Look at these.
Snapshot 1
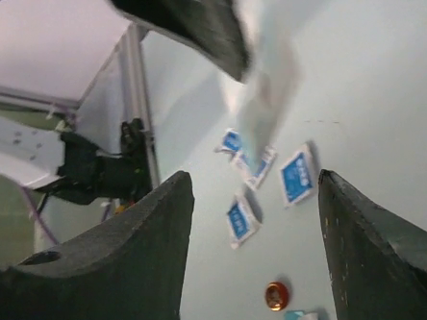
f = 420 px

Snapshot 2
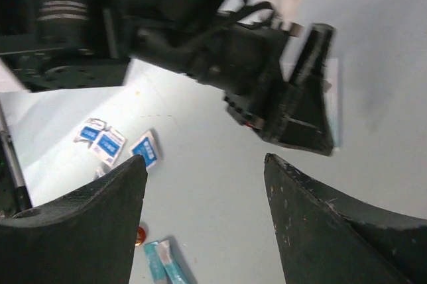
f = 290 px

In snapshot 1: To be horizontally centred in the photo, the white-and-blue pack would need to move left.
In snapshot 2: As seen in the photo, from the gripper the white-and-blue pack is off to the left.
